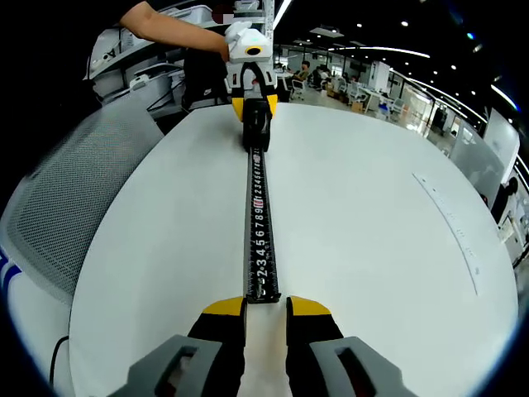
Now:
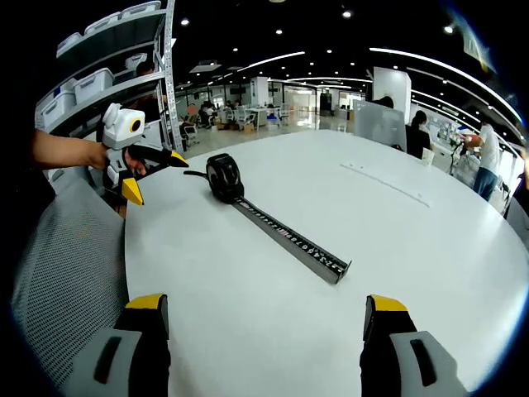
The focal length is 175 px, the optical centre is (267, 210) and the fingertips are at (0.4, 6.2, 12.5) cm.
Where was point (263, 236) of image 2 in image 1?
[239, 197]
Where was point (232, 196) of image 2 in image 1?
[251, 145]
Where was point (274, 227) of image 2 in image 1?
[256, 192]
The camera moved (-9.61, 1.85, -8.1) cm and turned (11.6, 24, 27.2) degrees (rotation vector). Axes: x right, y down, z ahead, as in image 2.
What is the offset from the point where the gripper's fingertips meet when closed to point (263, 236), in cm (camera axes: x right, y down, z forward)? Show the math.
Same point in image 1: (239, 197)
Lens distortion: small
Corrected for the turn = (239, 197) rotated by (-11.6, -24, -27.2) degrees = (160, 269)
Shift in x = 160 - 263 = -103 px
Pixels from centre = 160 - 267 = -107 px
Depth = (focal length * move right - pixels from centre * move ahead) / shift = (175 * (-9.61) - (-107) * (-8.1)) / (-103) = (-1681.75 - 866.7) / (-103) = -2548.45 / (-103) = 24.7 cm
Right of the camera = (x - centre x) * depth / focal length = (263 - 267) * 24.7 / 175 = -0.6 cm
Down from the camera = (y - centre y) * depth / focal length = (236 - 210) * 24.7 / 175 = 3.7 cm
From the fingertips = (right, down, depth) - fingertips = (-0.6, 3.7, 24.7) - (0.4, 6.2, 12.5) = (-1.0, -2.5, 12.2) cm
Would the fingertips close on that exact spot? no
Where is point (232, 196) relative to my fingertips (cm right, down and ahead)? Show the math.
Same point in image 1: (251, 145)
Lens distortion: small
Corrected for the turn = (251, 145) rotated by (-11.6, -24, -27.2) degrees = (150, 209)
Shift in x = 150 - 232 = -82 px
Pixels from centre = 150 - 267 = -117 px
Depth = (focal length * move right - pixels from centre * move ahead) / shift = (175 * (-9.61) - (-117) * (-8.1)) / (-82) = (-1681.75 - 947.7) / (-82) = -2629.45 / (-82) = 32.1 cm
Right of the camera = (x - centre x) * depth / focal length = (232 - 267) * 32.1 / 175 = -6.4 cm
Down from the camera = (y - centre y) * depth / focal length = (196 - 210) * 32.1 / 175 = -2.6 cm
From the fingertips = (right, down, depth) - fingertips = (-6.4, -2.6, 32.1) - (0.4, 6.2, 12.5) = (-6.8, -8.8, 19.6) cm
Would the fingertips close on that exact spot? no
